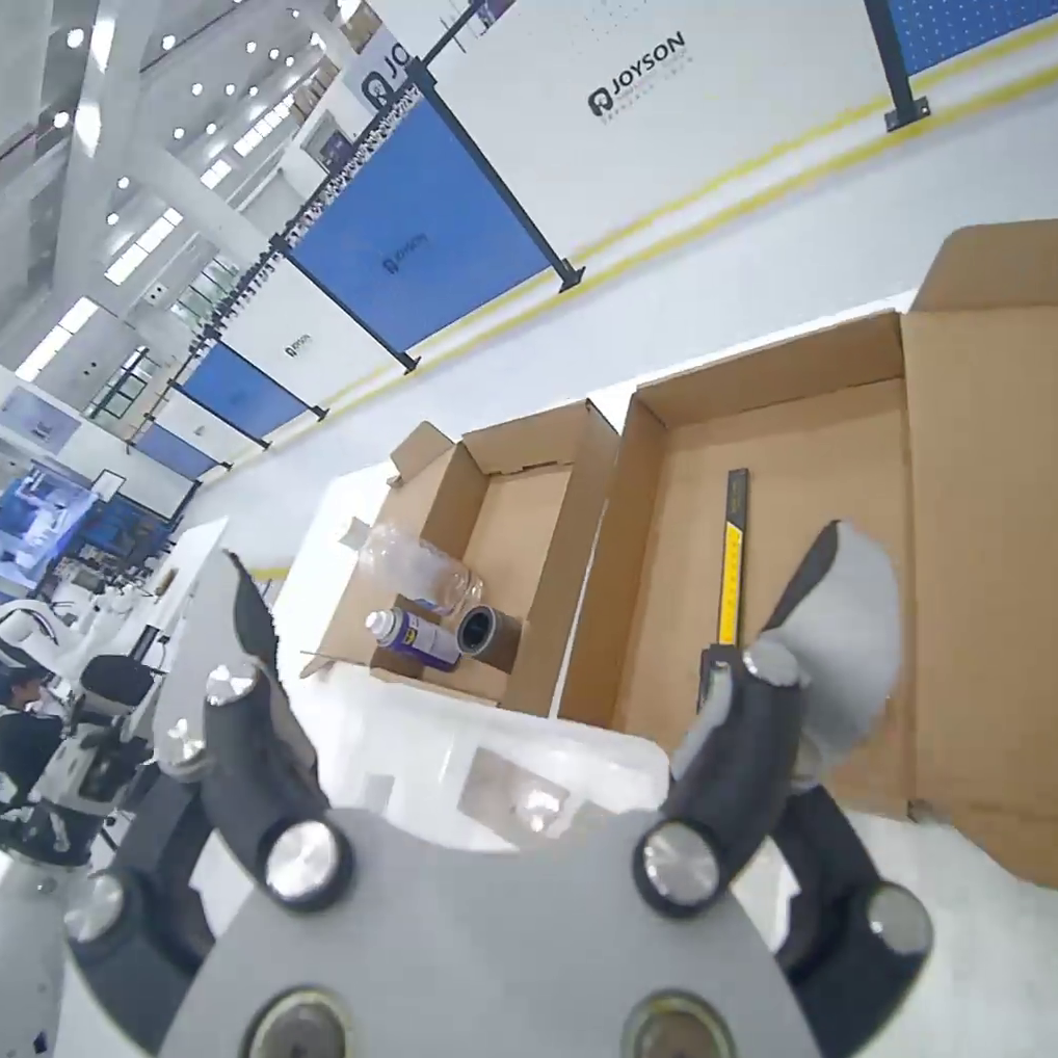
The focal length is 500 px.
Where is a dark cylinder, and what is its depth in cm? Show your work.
Pixel: (486, 634)
Opposite edges: (479, 660), (501, 612)
Size in the image = √((501 − 479)² + (660 − 612)²) = 53 px
Real size ≈ 4.7 cm
Depth = focal length × real size / size in the image = 500 × 4.7 / 53 = 44.3 cm
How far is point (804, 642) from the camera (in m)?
0.08
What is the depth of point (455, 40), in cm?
182.8
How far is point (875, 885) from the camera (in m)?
0.07
